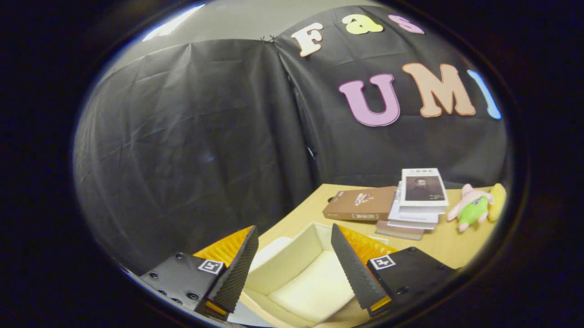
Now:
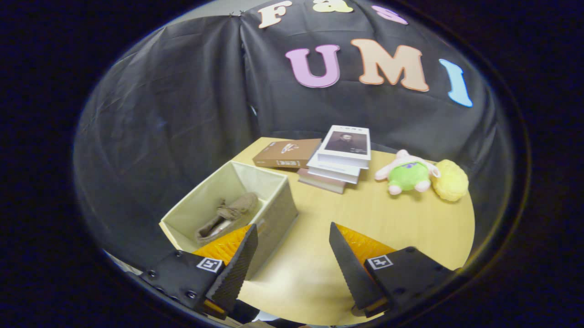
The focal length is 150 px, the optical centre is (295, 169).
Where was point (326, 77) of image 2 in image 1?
[386, 113]
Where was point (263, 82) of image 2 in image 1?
[319, 123]
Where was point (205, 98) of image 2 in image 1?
[262, 140]
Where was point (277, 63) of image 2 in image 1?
[331, 99]
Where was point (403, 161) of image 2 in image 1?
[471, 198]
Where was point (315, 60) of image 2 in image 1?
[371, 94]
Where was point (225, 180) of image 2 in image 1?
[306, 243]
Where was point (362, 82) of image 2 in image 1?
[423, 116]
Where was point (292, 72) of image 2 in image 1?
[349, 109]
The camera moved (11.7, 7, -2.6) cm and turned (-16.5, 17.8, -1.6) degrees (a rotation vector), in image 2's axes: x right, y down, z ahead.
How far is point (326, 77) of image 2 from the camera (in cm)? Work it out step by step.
Same point in image 1: (386, 113)
Lens distortion: too large to triangulate
Depth by eye ~ 65.1 cm
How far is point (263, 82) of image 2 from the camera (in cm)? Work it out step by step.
Same point in image 1: (319, 123)
Lens distortion: too large to triangulate
Depth by eye ~ 83.3 cm
